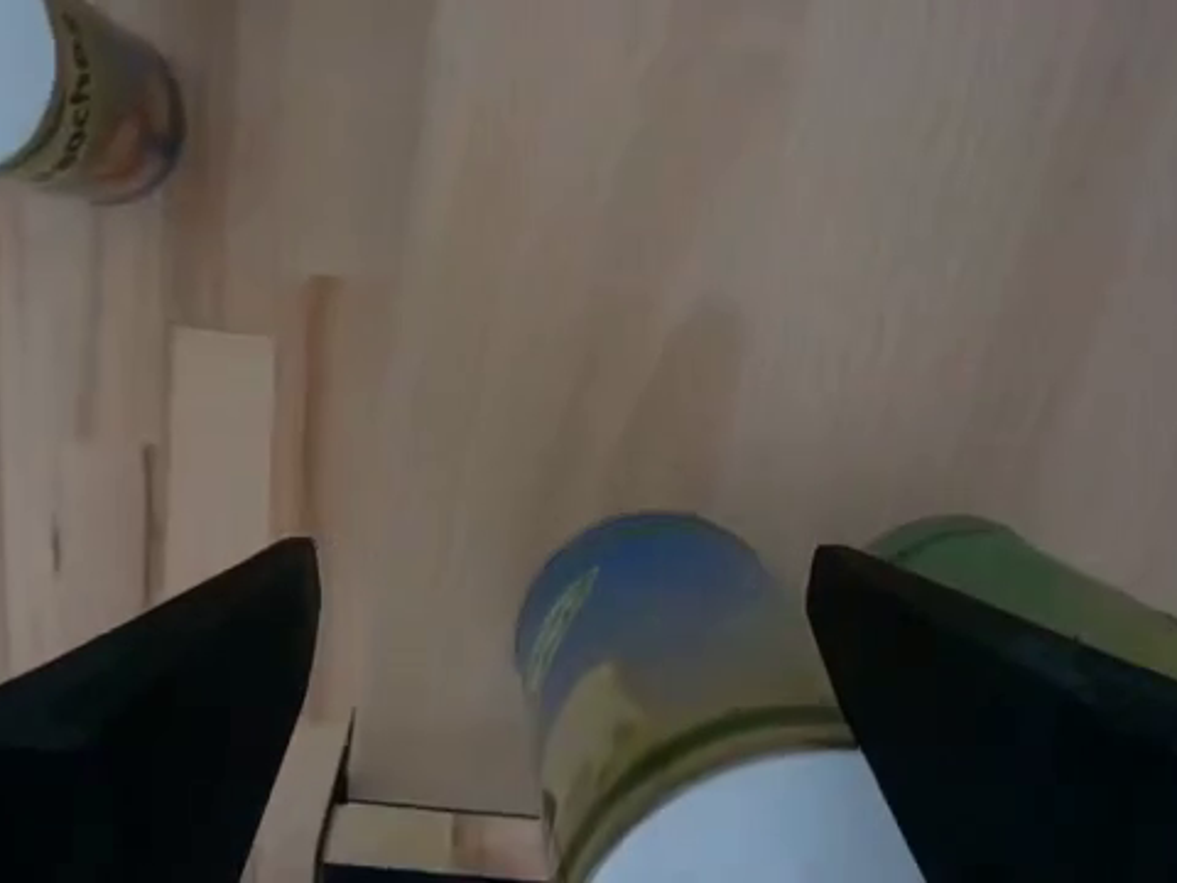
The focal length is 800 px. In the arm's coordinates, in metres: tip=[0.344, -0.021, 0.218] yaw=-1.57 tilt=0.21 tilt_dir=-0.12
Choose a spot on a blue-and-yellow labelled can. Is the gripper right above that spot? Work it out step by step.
Blue-and-yellow labelled can: pixel (665, 688)
Going straight down, the gripper lands at: (545, 480)
Gap right in the image ≈ 0.015 m
Gap up in the image ≈ -0.023 m
Image right, in the arm's axes = (cos(yaw), sin(yaw)) = (cos(-1.57), sin(-1.57)) = (0.001, -1.000)
Image up, in the arm's axes = (-sin(yaw), cos(yaw)) = (1.000, 0.001)
Move = gap right × image right + gap up × image up = 0.015 × (0.001, -1.000) + (-0.023) × (1.000, 0.001) = (-0.023, -0.015) m
Goal = tip + move = (0.344, -0.021) + (-0.023, -0.015) = (0.321, -0.036) m
Distance to move = √((-0.023)² + (-0.015)²) = 0.027 m
Lined up (within 0.02 m)? 0.027 ≥ 0.02, so no
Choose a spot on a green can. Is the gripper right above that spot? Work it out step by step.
Green can: pixel (972, 565)
Going straight down, the gripper lands at: (545, 480)
Gap right in the image ≈ 0.092 m
Gap up in the image ≈ -0.016 m
Image right, in the arm's axes = (cos(yaw), sin(yaw)) = (cos(-1.57), sin(-1.57)) = (0.001, -1.000)
Image up, in the arm's axes = (-sin(yaw), cos(yaw)) = (1.000, 0.001)
Move = gap right × image right + gap up × image up = 0.092 × (0.001, -1.000) + (-0.016) × (1.000, 0.001) = (-0.016, -0.092) m
Goal = tip + move = (0.344, -0.021) + (-0.016, -0.092) = (0.328, -0.113) m
Distance to move = √((-0.016)² + (-0.092)²) = 0.093 m
Lined up (within 0.02 m)? 0.093 ≥ 0.02, so no
